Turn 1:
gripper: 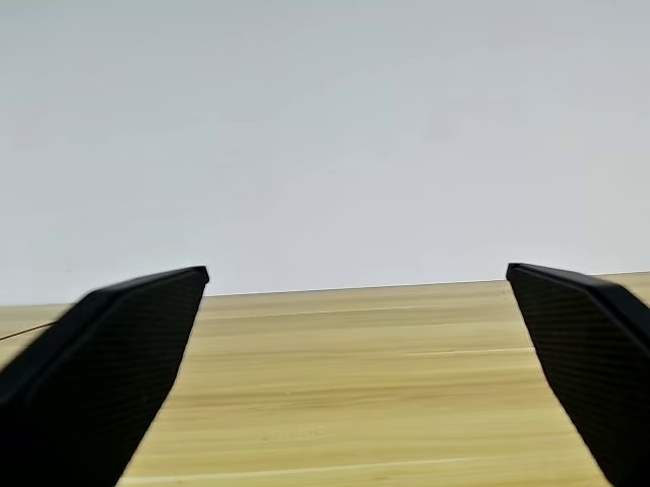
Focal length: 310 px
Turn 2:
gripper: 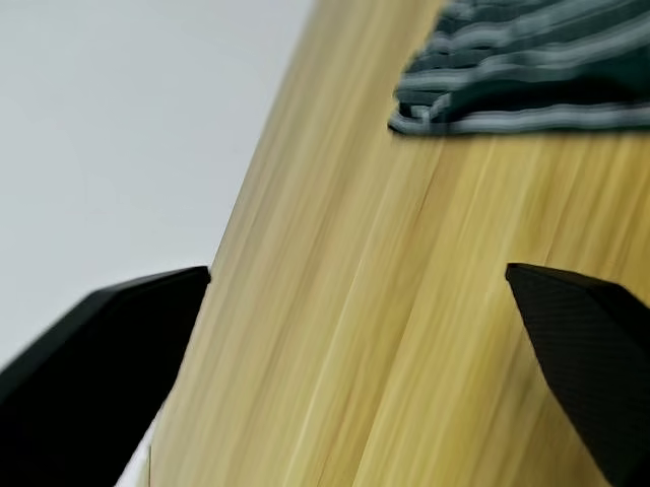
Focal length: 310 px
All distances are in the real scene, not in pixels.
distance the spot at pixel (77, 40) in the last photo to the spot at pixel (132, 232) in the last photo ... 331 millimetres
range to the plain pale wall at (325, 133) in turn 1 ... 635 millimetres
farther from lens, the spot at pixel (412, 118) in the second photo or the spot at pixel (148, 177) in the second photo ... the spot at pixel (148, 177) in the second photo
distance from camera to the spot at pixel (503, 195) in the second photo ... 184 millimetres
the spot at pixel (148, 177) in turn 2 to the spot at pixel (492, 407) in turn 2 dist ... 660 millimetres
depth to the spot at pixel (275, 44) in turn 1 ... 594 millimetres
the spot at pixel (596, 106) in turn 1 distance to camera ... 620 millimetres
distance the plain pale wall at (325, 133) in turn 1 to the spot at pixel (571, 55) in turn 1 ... 502 millimetres
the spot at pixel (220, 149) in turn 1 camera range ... 656 millimetres
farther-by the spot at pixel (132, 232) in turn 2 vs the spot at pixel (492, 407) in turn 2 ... 451 millimetres
